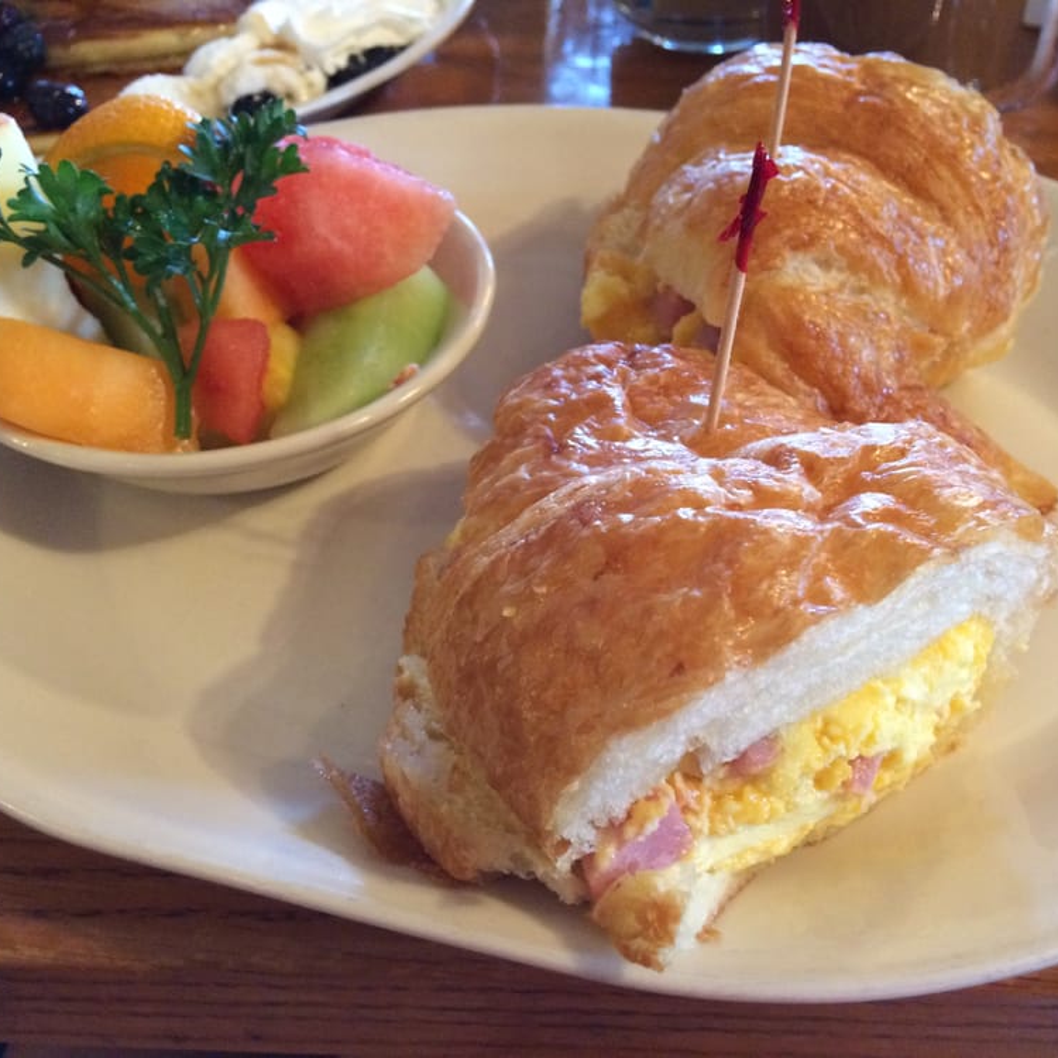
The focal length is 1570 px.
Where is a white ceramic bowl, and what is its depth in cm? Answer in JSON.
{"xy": [282, 450], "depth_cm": 31.5}
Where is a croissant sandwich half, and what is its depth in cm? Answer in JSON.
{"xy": [697, 636], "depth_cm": 24.4}
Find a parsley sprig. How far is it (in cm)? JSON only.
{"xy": [131, 226], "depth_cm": 30.3}
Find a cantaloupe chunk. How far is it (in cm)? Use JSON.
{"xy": [69, 387], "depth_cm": 30.6}
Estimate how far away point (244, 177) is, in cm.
31.0
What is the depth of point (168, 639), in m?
0.31
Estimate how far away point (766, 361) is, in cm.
31.7
